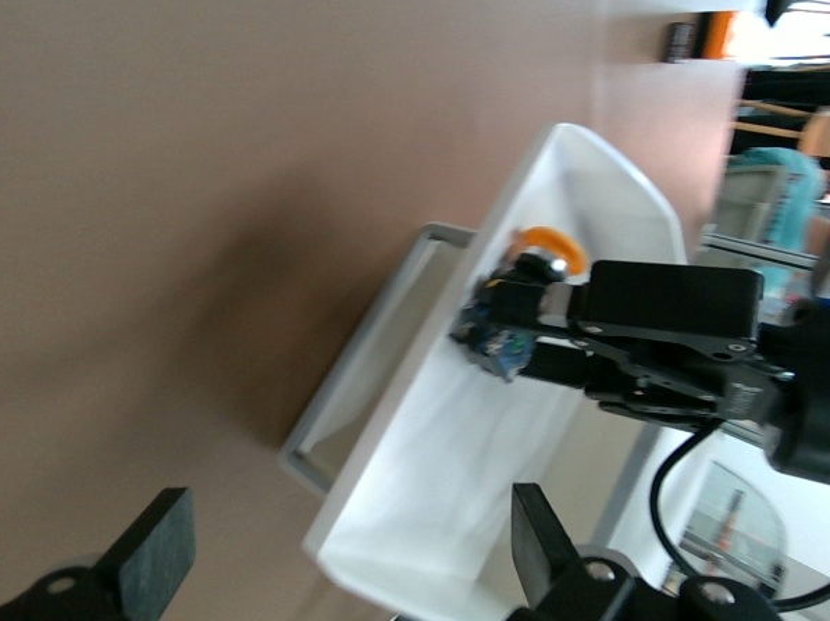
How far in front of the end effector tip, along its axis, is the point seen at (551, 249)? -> 5.1 inches
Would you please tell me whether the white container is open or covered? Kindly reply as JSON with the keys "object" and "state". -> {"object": "white container", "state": "open"}
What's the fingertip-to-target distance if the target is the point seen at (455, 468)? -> 7.2 inches
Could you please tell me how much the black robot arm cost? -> Can't tell from the photo.
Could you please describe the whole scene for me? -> A black robot arm reaches over a white, open-topped container, with its gripper near a small object that has an orange ring-shaped part. A grey-rimmed tray or bin sits beside the container on a plain brownish surface. Black gripper fingers show along the bottom edge, and the cluttered background at the right includes something turquoise and a bright area.
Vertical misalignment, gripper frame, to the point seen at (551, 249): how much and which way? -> Up: 2.9 inches
